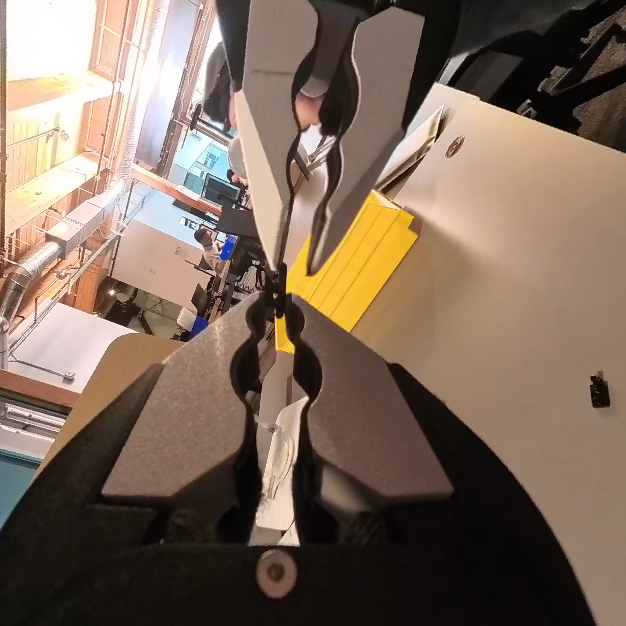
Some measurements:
Q: What is the distance between the point at (x=395, y=15) and the point at (x=304, y=338), measured point to point? Give it in centimeters. Answer in JSON.
A: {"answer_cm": 12.6}
Q: Find the distance between the point at (x=304, y=338) and the camera. Give it in centimeters. Answer in JSON.
A: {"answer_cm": 10.6}
Q: Can you tell how far the point at (x=504, y=268) is from the camera? Give it in centimeters. Answer in JSON.
A: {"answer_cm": 38.4}
